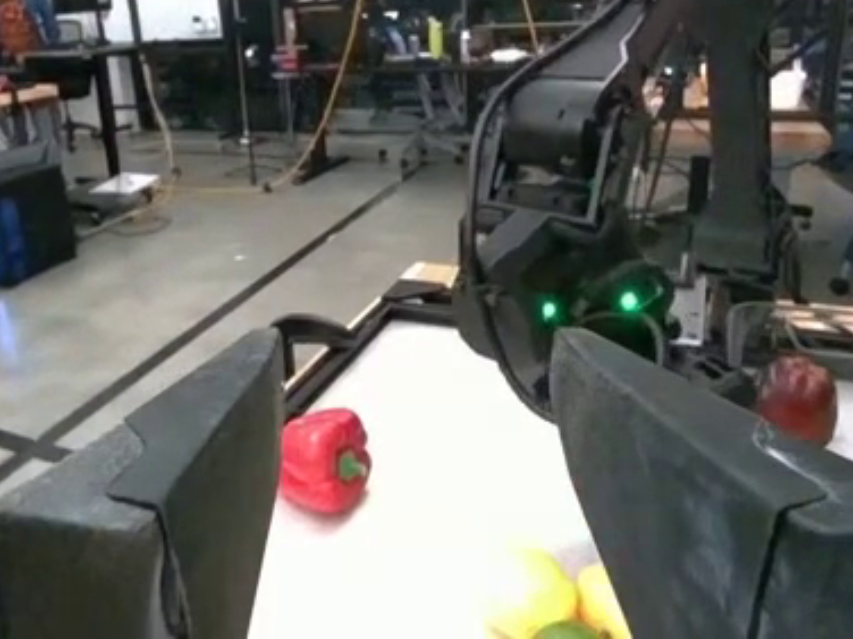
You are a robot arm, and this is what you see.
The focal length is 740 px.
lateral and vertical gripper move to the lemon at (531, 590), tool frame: 90 mm to the right / 268 mm down.
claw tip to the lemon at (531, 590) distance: 358 mm.
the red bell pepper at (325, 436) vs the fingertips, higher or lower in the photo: Lower.
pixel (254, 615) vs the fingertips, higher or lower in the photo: Lower.
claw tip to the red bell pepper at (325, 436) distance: 438 mm.
